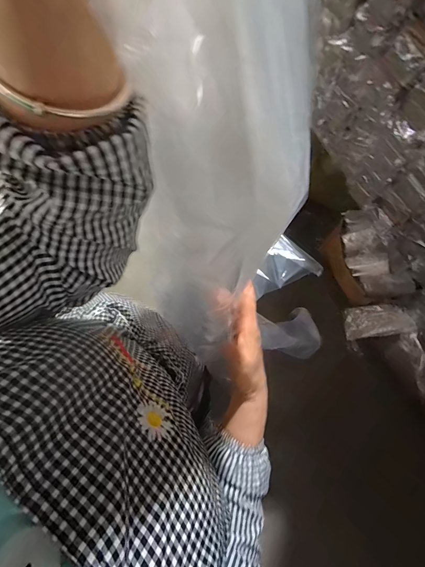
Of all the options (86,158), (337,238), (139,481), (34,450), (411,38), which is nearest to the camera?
(86,158)

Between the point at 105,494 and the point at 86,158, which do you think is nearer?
the point at 86,158

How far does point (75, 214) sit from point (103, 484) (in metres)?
0.161

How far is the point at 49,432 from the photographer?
0.571 ft

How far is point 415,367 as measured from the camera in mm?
1151

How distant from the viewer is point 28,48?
4.40 inches

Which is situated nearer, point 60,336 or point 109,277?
point 60,336

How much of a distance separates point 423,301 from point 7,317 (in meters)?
1.392

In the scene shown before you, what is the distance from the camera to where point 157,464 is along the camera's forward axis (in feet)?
0.707

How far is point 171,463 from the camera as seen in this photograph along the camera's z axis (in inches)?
8.70

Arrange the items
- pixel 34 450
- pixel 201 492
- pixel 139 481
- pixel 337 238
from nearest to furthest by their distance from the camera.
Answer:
pixel 34 450 → pixel 139 481 → pixel 201 492 → pixel 337 238

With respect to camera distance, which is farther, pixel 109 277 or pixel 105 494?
pixel 109 277

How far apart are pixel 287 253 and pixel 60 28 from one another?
66.1 cm

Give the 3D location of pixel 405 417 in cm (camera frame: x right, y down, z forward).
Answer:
(78.2, 54.0, 121.6)

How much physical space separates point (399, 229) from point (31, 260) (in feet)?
2.794

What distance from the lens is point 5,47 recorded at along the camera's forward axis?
11.0cm

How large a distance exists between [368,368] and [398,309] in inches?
13.28

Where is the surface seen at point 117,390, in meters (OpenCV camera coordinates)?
(-0.071, 0.079, 0.222)

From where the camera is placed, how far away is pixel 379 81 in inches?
22.41

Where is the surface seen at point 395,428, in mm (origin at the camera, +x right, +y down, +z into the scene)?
(779, 614, 1277)

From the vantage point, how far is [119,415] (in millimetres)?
207

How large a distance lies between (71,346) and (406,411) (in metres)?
1.419

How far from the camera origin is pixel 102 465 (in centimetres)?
18.2
